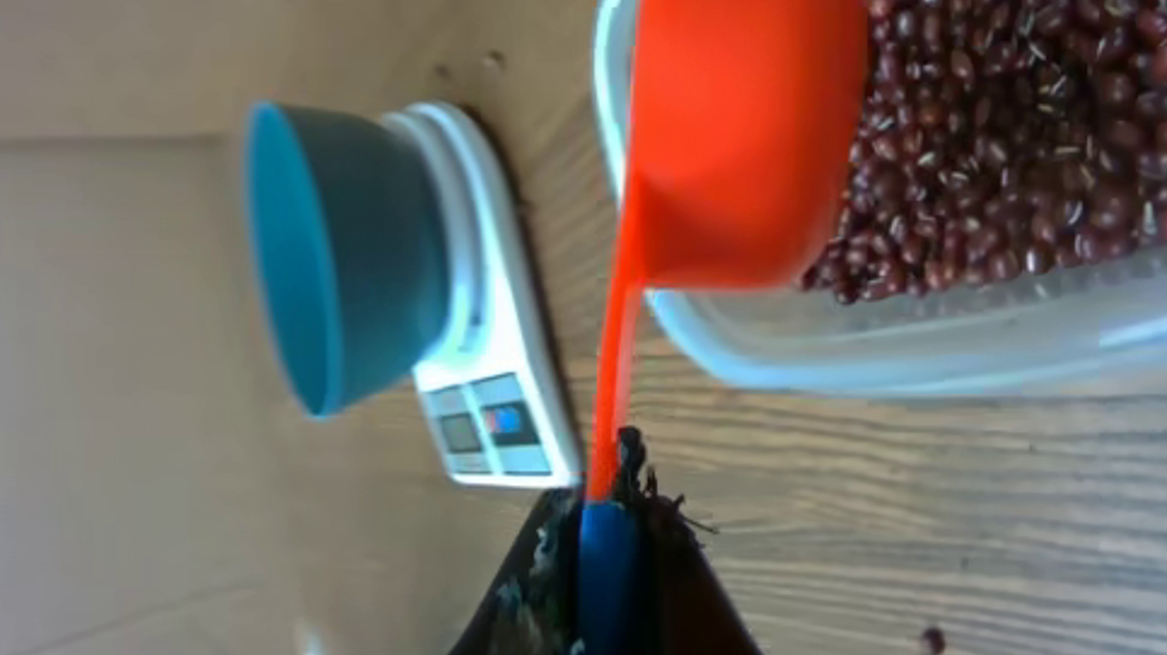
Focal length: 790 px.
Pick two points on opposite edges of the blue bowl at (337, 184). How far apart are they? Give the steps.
Real span ≈ 13.9 cm
Edge pixels: (326, 112), (373, 393)
Span in pixels = sqrt((373 - 326)^2 + (393 - 112)^2) = 285 px
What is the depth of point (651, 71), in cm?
9.7
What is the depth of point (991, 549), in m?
0.22
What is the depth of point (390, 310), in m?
0.36
